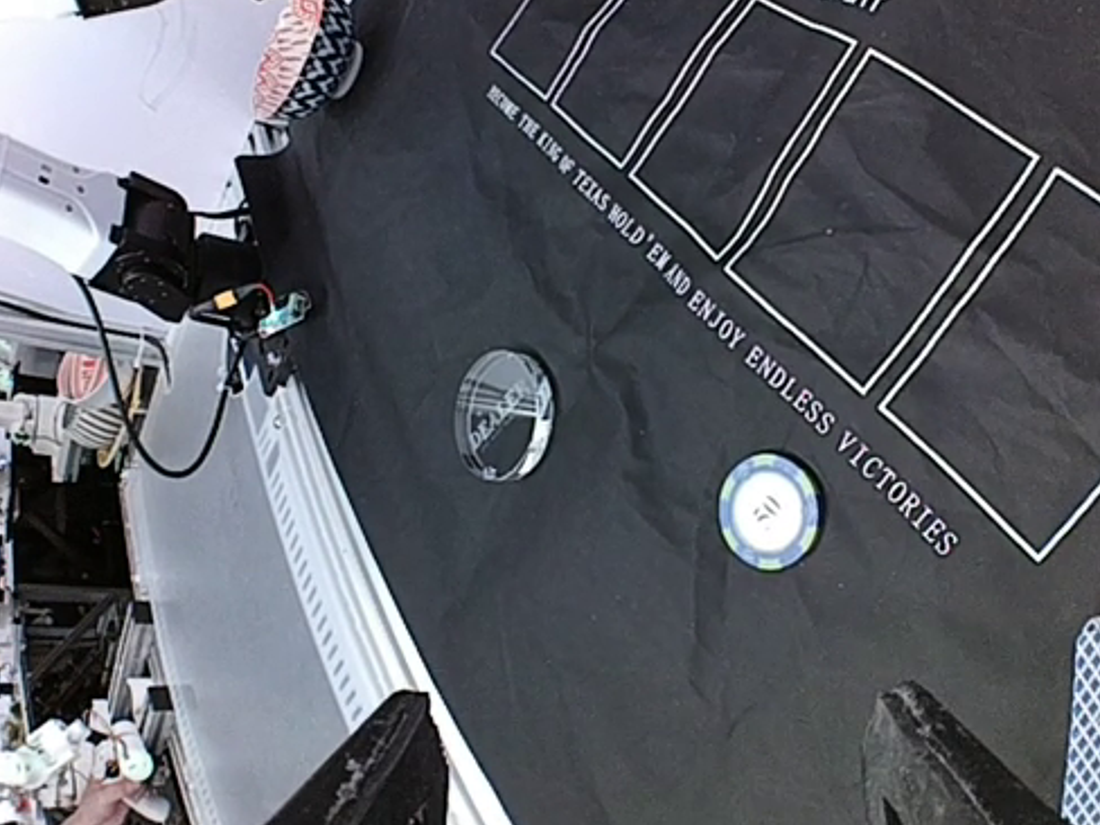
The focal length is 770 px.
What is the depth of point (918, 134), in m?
0.24
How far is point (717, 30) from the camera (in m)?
0.31
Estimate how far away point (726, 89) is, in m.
0.30
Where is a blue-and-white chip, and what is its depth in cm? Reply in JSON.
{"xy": [767, 494], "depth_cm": 25.6}
